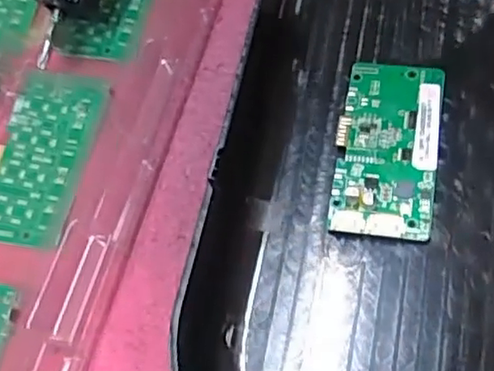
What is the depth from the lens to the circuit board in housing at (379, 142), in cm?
29.7
